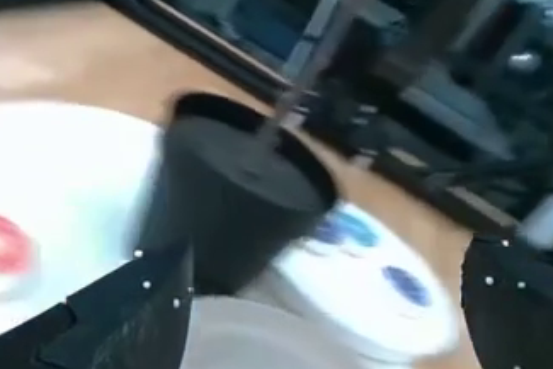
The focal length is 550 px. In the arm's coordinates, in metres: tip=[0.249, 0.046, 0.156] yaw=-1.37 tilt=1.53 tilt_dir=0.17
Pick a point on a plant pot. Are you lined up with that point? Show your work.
Plant pot: at (242, 210)
Where the gripper would land if lowered straight down: below the image
Offset right in the image ~ 0.023 m
Offset up in the image ~ 0.164 m
Image right, in the arm's axes = (cos(yaw), sin(yaw)) = (cos(-1.37), sin(-1.37)) = (0.199, -0.980)
Image up, in the arm's axes = (-sin(yaw), cos(yaw)) = (0.980, 0.199)
Move = offset right * image right + offset up * image up = 0.023 * (0.199, -0.980) + 0.164 * (0.980, 0.199) = (0.165, 0.010) m
Goal = tip + move = (0.249, 0.046) + (0.165, 0.010) = (0.414, 0.056) m
Distance to move = sqrt(0.165**2 + 0.010**2) = 0.165 m
Lined up (within 0.02 m)? 0.165 >= 0.02, so no
